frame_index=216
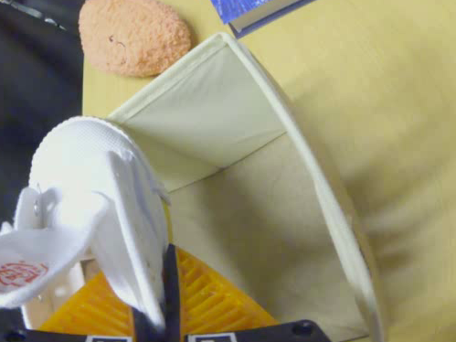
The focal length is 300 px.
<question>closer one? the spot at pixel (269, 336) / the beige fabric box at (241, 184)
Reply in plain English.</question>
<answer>Comparing the spot at pixel (269, 336) and the beige fabric box at (241, 184), the smaller distance from the camera belongs to the spot at pixel (269, 336).</answer>
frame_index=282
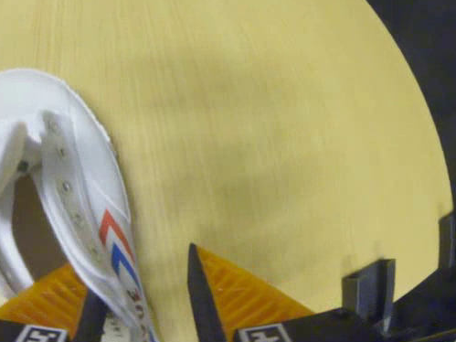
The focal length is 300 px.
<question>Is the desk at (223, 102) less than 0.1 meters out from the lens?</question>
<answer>nope</answer>
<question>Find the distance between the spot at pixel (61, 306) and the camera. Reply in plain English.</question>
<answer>The z-distance from the camera to the spot at pixel (61, 306) is 0.085 meters.</answer>
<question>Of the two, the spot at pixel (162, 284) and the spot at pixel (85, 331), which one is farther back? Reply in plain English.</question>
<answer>Of the spot at pixel (162, 284) and the spot at pixel (85, 331), the one with the larger depth is the spot at pixel (162, 284).</answer>
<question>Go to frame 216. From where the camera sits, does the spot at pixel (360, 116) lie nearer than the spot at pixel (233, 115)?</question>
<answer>nope</answer>
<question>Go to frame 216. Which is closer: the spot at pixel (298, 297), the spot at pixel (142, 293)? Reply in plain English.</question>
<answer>Between the spot at pixel (298, 297) and the spot at pixel (142, 293), the one more in the foreground is the spot at pixel (142, 293).</answer>
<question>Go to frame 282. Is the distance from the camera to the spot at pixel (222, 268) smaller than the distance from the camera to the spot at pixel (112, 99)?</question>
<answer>yep</answer>
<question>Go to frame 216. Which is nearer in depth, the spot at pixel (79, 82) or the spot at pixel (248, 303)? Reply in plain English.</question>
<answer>Comparing how far the spot at pixel (79, 82) and the spot at pixel (248, 303) are from the camera, the nearer is the spot at pixel (248, 303).</answer>
